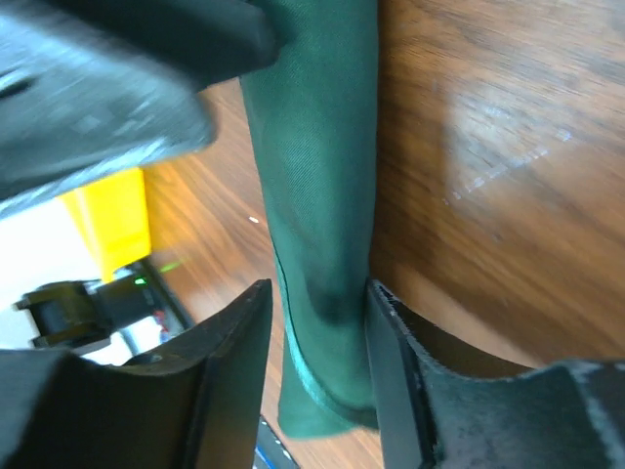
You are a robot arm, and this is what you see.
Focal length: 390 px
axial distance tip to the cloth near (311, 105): 25 mm
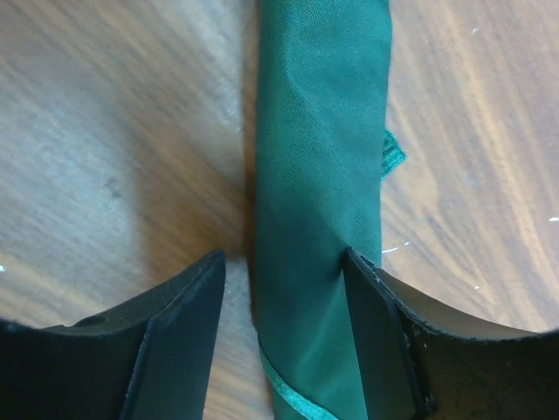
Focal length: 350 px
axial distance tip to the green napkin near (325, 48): 48 mm
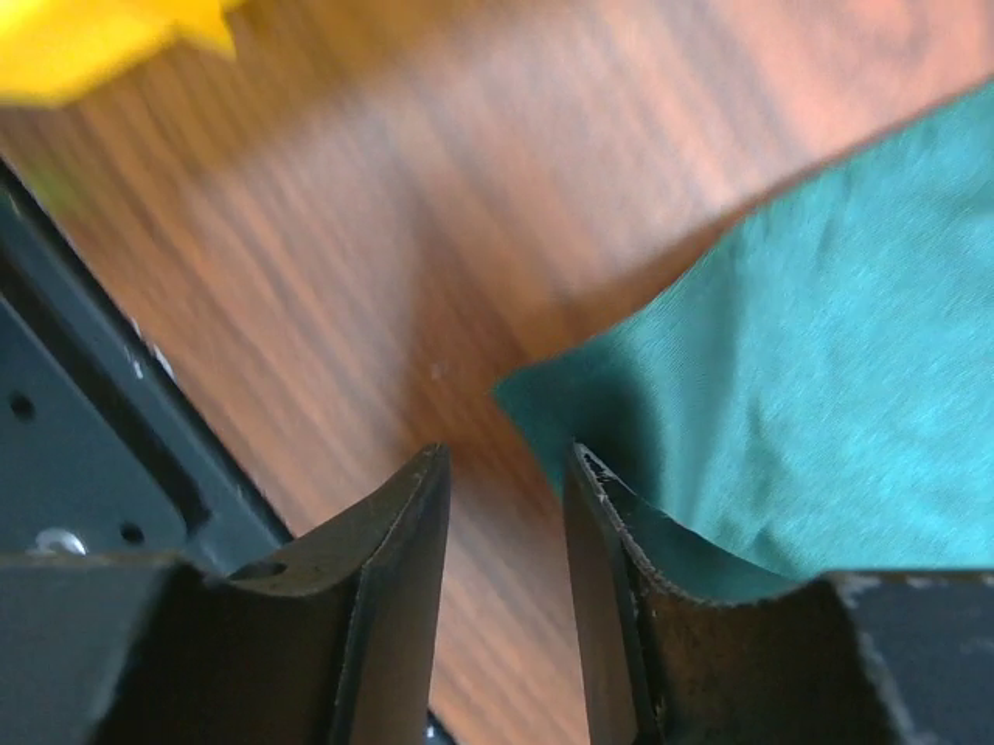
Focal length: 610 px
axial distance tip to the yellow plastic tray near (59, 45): 33 mm
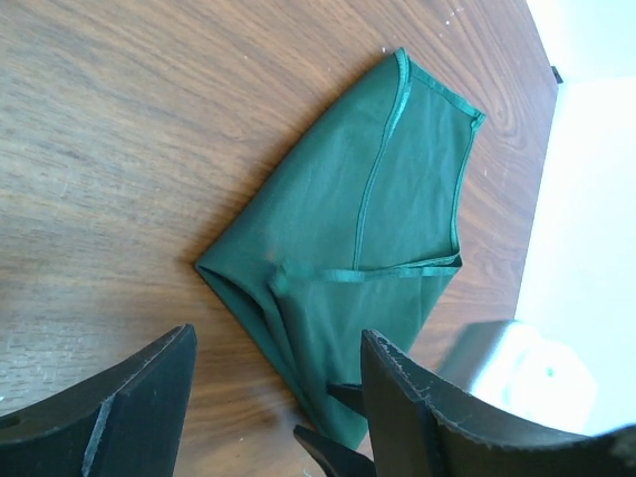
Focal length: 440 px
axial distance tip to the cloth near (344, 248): 138 mm
